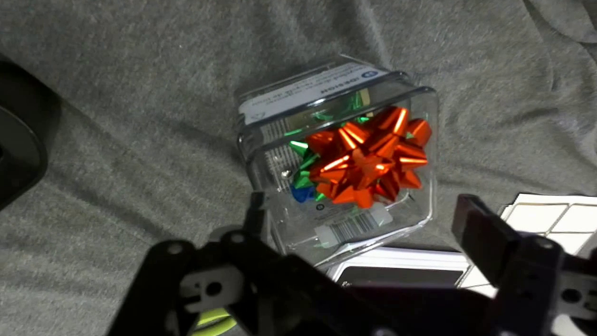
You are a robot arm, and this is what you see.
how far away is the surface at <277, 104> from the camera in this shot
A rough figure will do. 20 cm.
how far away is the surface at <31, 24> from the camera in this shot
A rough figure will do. 19 cm.
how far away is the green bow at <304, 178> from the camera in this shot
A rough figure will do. 21 cm.
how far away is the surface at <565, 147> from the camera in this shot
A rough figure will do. 39 cm.
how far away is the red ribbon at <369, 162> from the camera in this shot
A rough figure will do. 17 cm.
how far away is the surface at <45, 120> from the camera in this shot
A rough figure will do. 19 cm.
